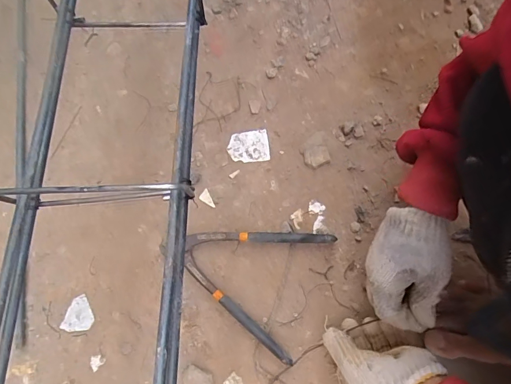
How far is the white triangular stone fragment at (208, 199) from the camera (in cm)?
53.9
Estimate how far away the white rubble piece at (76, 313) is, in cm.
50.0
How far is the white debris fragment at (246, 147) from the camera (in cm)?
56.1
